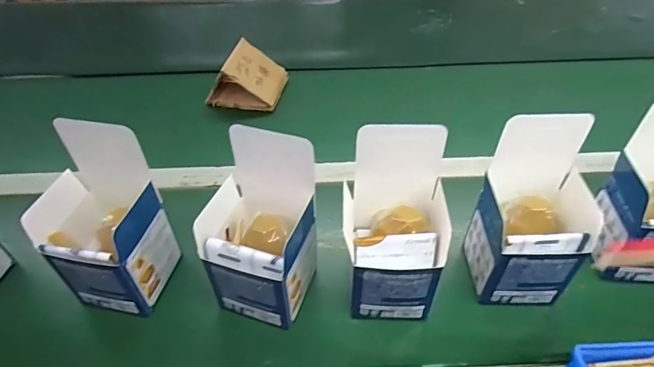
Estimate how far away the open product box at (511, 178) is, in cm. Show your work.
Endpoints: (535, 113), (534, 304)
Actual size ≈ 18.6 cm
Size in pixels = √((535 − 534)² + (304 − 113)²) = 191 px
Focal length ≈ 420 px
Depth = focal length × actual size / size in pixels = 420 × 18.6 / 191 = 40.9 cm
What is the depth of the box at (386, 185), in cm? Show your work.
Endpoints: (396, 125), (396, 318)
Actual size ≈ 18.6 cm
Size in pixels = 318 − 125 = 193 px
Depth = focal length × actual size / size in pixels = 420 × 18.6 / 193 = 40.5 cm
